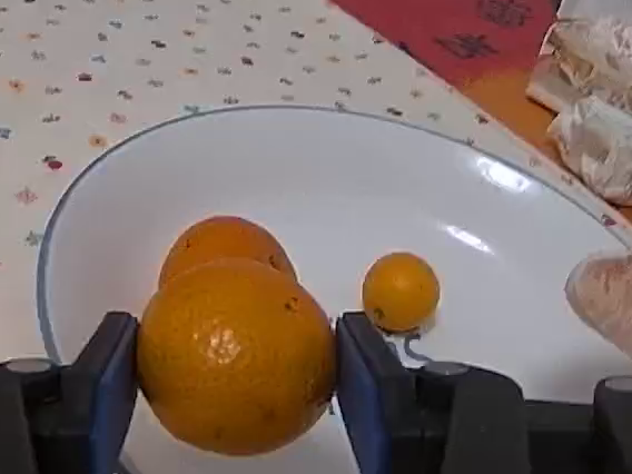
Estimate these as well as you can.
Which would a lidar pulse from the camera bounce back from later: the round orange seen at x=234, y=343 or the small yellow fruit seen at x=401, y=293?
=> the small yellow fruit
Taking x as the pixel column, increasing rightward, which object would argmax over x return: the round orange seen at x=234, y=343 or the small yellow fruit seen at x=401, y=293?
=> the small yellow fruit
